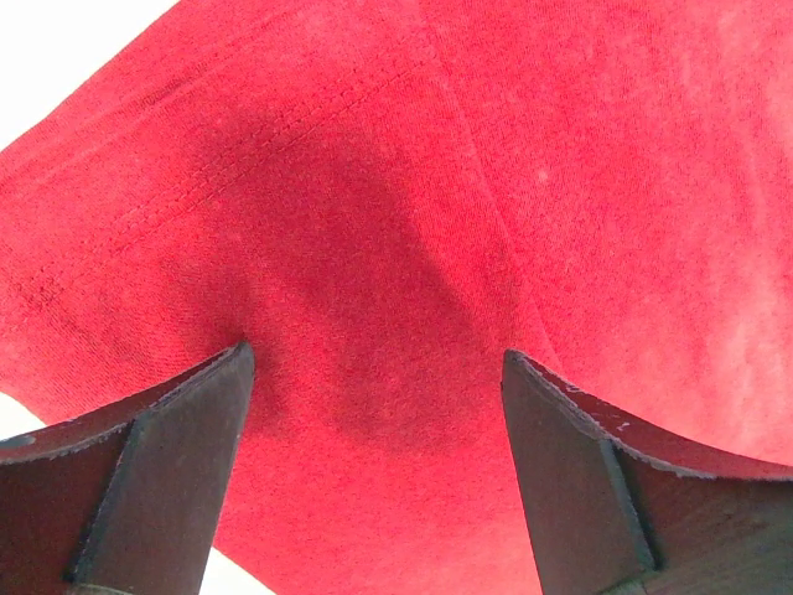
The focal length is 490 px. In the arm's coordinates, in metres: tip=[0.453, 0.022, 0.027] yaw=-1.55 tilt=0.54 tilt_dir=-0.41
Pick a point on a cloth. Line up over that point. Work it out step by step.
Cloth: pixel (387, 191)
Where the gripper would land: (368, 341)
Offset right in the picture ≈ 0.006 m
Offset up in the picture ≈ 0.048 m
Picture right, in the arm's axes = (cos(yaw), sin(yaw)) = (cos(-1.55), sin(-1.55)) = (0.021, -1.000)
Picture up, in the arm's axes = (-sin(yaw), cos(yaw)) = (1.000, 0.021)
Move = offset right × picture right + offset up × picture up = 0.006 × (0.021, -1.000) + 0.048 × (1.000, 0.021) = (0.048, -0.005) m
New position = tip + move = (0.453, 0.022) + (0.048, -0.005) = (0.501, 0.017) m
Length of the move = √(0.048² + (-0.005)²) = 0.048 m
Lined up before moving (within 0.02 m)? 0.048 ≥ 0.02, so no
